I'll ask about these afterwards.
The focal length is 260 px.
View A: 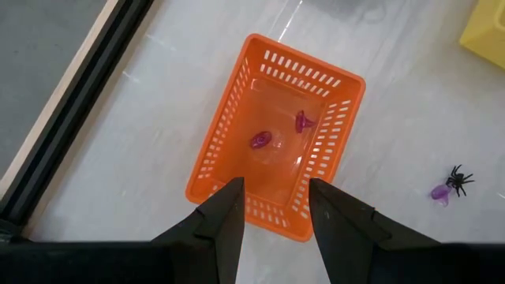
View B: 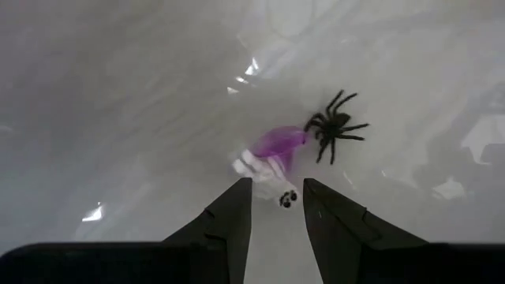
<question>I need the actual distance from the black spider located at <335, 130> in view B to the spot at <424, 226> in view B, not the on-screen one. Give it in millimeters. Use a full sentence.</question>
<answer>Between the black spider located at <335, 130> in view B and the spot at <424, 226> in view B, the distance is 102 millimetres.</answer>
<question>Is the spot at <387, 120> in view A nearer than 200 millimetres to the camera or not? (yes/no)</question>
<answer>No</answer>
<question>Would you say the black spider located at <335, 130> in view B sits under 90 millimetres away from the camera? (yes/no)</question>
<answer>No</answer>
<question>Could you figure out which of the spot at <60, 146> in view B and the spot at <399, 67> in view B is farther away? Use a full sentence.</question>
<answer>Comparing how far the spot at <60, 146> in view B and the spot at <399, 67> in view B are from the camera, the farther is the spot at <399, 67> in view B.</answer>
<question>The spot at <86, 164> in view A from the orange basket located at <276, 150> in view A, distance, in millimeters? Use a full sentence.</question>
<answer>The estimated distance from the orange basket located at <276, 150> in view A to the spot at <86, 164> in view A is 197 millimetres.</answer>
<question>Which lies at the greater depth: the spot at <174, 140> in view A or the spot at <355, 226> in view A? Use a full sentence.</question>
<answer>Comparing the spot at <174, 140> in view A with the spot at <355, 226> in view A, the object at greater depth is the spot at <174, 140> in view A.</answer>
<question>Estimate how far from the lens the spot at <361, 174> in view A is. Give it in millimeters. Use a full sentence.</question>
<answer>The distance between the lens and the spot at <361, 174> in view A is 280 millimetres.</answer>
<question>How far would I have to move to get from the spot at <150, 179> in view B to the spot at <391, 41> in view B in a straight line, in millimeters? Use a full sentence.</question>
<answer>As the crow flies, the spot at <150, 179> in view B to the spot at <391, 41> in view B is 122 millimetres.</answer>
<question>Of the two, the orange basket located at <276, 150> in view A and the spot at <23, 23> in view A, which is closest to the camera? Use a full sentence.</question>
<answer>Checking the orange basket located at <276, 150> in view A against the spot at <23, 23> in view A, the one with less depth is the orange basket located at <276, 150> in view A.</answer>
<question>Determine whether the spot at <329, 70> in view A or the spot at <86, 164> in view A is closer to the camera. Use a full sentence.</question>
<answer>Weighing the spot at <329, 70> in view A against the spot at <86, 164> in view A for camera distance, the nearer is the spot at <329, 70> in view A.</answer>
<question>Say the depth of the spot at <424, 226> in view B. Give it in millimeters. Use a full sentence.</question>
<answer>Along the camera's viewing axis, the spot at <424, 226> in view B is 163 millimetres out.</answer>
